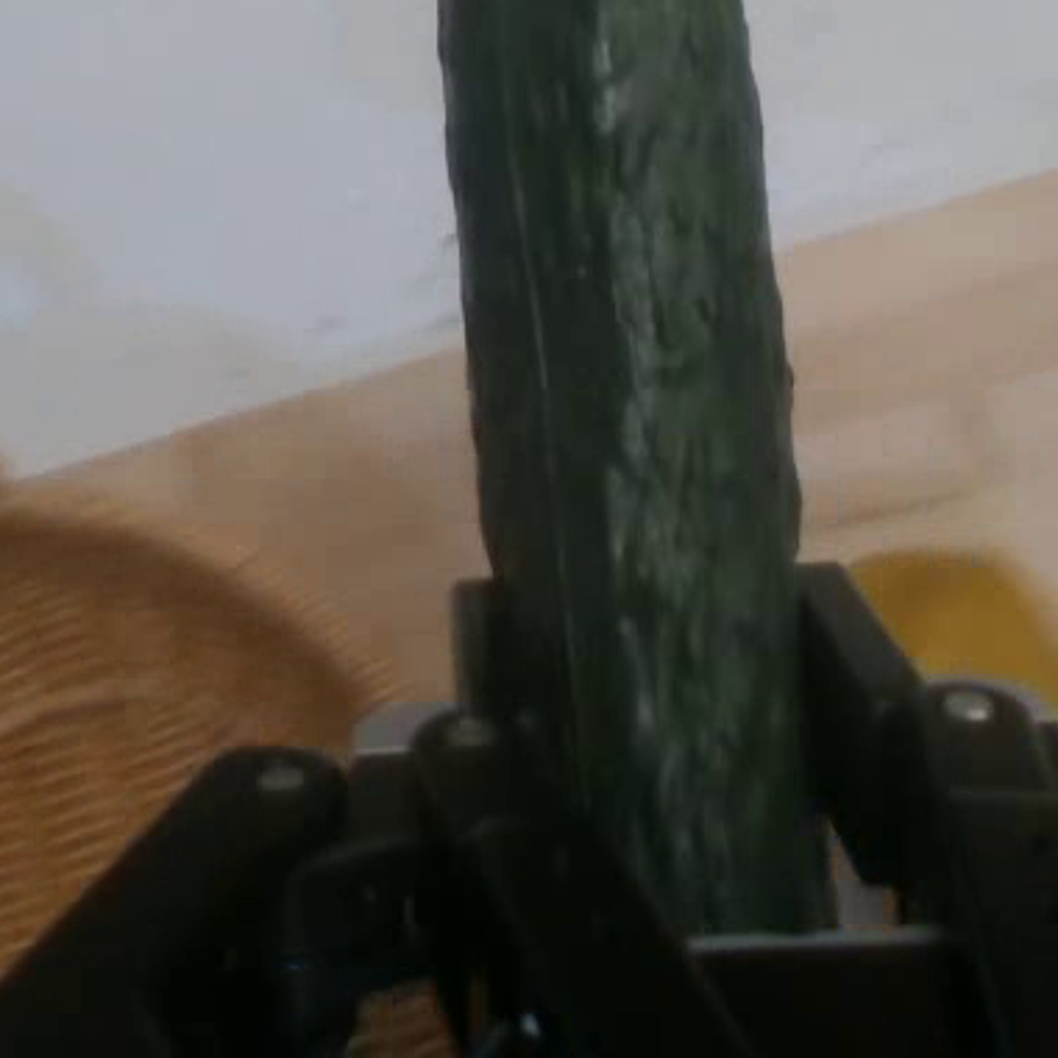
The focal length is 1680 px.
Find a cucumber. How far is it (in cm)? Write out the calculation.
Position in the image: (605, 123)
Opposite edges: (468, 342), (781, 313)
Apparent size = √((781 − 468)² + (342 − 313)²) = 314 px
Physical size ≈ 3.0 cm
Distance from the camera = focal length × physical size ÷ apparent size = 1680 × 3.0 ÷ 314 = 16.1 cm
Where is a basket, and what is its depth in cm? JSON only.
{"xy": [18, 661], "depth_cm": 42.9}
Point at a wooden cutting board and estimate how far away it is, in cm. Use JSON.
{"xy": [1020, 349], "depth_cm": 38.5}
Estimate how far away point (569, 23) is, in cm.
15.9
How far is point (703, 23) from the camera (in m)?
0.162
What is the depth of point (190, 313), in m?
0.463
